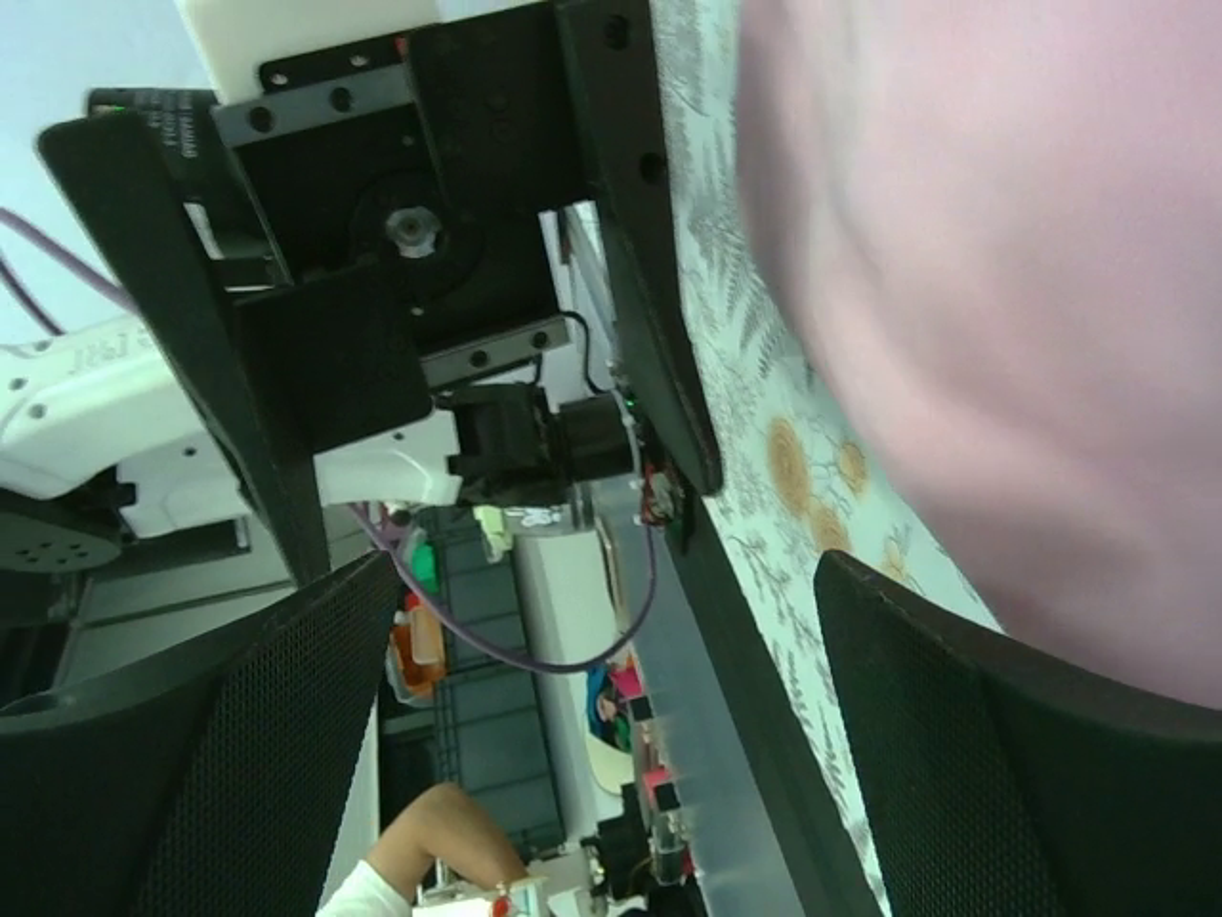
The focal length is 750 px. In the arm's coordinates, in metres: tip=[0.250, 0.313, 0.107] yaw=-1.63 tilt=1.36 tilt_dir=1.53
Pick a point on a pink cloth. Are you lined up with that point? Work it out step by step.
Pink cloth: pixel (982, 182)
Going straight down, the gripper lands at: (958, 498)
Offset right in the image ≈ -0.025 m (measured parallel to the ground, though from here the point appears right of the landing spot)
Offset up in the image ≈ 0.060 m
Image right, in the arm's axes = (cos(yaw), sin(yaw)) = (cos(-1.63), sin(-1.63)) = (-0.059, -0.998)
Image up, in the arm's axes = (-sin(yaw), cos(yaw)) = (0.998, -0.059)
Move = offset right * image right + offset up * image up = -0.025 * (-0.059, -0.998) + 0.060 * (0.998, -0.059) = (0.061, 0.021) m
New position = tip + move = (0.250, 0.313) + (0.061, 0.021) = (0.311, 0.334) m
Distance to move = sqrt(0.061^2 + 0.021^2) = 0.065 m
Lined up (within 0.02 m)? 0.065 >= 0.02, so no
